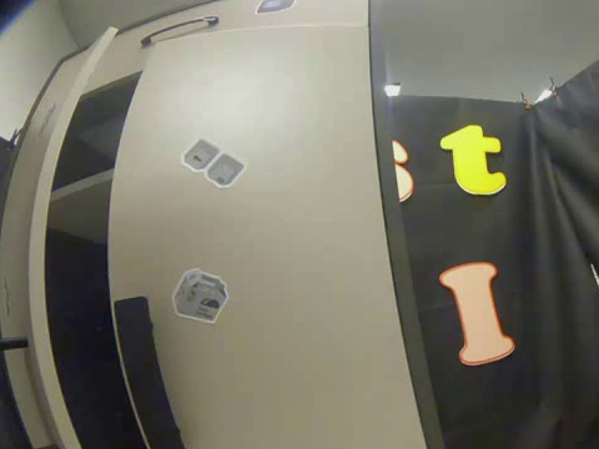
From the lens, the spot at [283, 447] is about 28 centimeters away.
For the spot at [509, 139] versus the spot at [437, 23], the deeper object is the spot at [437, 23].
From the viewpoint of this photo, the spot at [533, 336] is 93 centimeters away.
